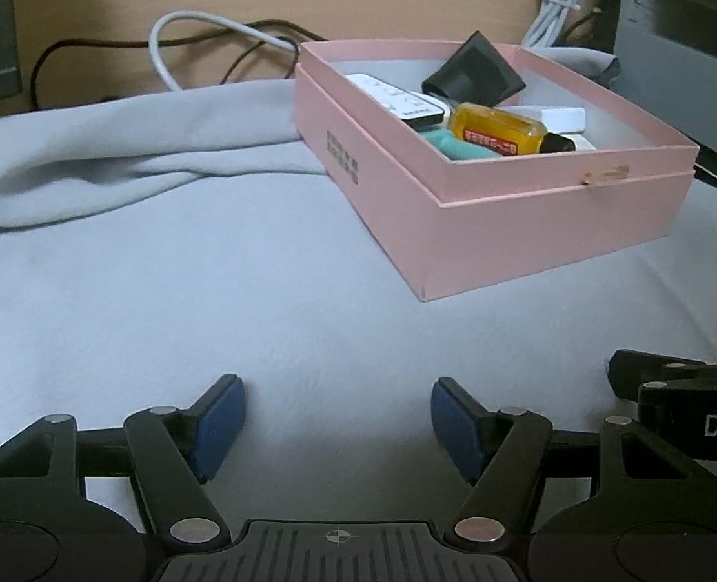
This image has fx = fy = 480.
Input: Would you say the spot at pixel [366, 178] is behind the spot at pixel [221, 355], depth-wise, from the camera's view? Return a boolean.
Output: True
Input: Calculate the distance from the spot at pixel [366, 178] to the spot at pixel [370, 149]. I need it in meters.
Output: 0.019
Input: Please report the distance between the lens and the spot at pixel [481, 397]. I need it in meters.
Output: 0.175
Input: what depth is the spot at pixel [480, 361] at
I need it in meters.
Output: 0.189
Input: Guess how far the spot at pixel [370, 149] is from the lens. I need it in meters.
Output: 0.230
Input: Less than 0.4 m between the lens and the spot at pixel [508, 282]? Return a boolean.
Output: True
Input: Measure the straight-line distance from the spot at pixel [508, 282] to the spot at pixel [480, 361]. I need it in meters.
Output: 0.058
